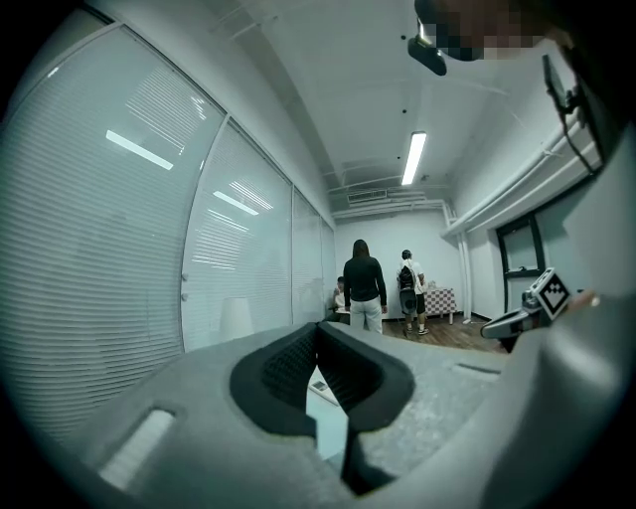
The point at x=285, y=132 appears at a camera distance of 1.689 m.
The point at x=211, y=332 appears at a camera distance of 0.674 m.
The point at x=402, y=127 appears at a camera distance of 1.858 m.
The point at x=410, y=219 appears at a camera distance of 3.425 m.
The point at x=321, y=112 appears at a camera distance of 1.720 m.
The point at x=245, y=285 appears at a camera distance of 0.989 m.
